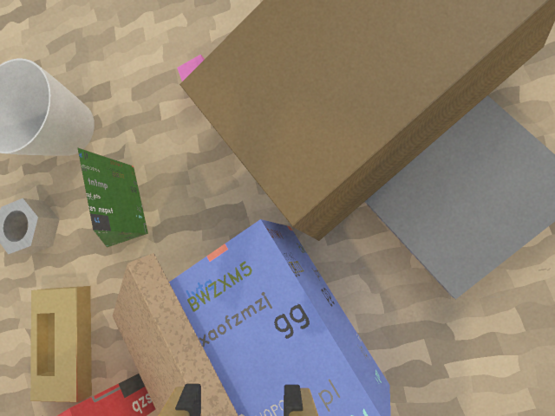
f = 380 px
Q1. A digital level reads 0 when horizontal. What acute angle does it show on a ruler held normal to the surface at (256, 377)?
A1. approximately 90 deg

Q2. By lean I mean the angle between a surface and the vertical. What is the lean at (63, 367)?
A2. approximately 90 deg

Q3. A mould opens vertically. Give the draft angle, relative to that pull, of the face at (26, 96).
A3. approximately 12 deg

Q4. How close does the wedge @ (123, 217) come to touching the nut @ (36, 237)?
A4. approximately 4 centimetres

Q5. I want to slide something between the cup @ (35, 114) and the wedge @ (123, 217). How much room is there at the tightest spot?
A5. approximately 3 centimetres

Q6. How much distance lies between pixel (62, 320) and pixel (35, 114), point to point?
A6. approximately 16 centimetres

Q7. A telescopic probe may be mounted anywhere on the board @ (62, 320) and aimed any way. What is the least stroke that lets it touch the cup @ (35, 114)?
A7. approximately 10 centimetres

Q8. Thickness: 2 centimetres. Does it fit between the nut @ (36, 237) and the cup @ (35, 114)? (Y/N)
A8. Y

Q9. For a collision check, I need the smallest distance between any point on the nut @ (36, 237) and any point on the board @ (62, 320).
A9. approximately 3 centimetres

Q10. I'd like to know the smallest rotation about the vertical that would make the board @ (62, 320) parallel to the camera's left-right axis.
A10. approximately 86 deg

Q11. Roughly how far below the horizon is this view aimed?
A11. approximately 73 deg

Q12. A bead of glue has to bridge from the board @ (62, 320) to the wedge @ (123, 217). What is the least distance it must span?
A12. approximately 3 centimetres

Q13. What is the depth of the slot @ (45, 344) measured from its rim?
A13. approximately 1 centimetre

